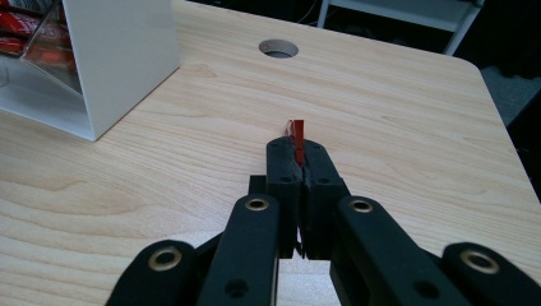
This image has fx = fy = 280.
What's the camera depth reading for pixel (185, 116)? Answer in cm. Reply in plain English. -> Approximately 24.3 cm.
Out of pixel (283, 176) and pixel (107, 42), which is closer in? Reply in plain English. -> Pixel (283, 176) is in front.
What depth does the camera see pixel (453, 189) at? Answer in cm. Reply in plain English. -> It's 21.4 cm away.
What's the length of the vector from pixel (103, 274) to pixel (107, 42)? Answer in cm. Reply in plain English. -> Around 15.5 cm, point to point.
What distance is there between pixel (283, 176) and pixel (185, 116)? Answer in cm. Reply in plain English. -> Close to 18.2 cm.
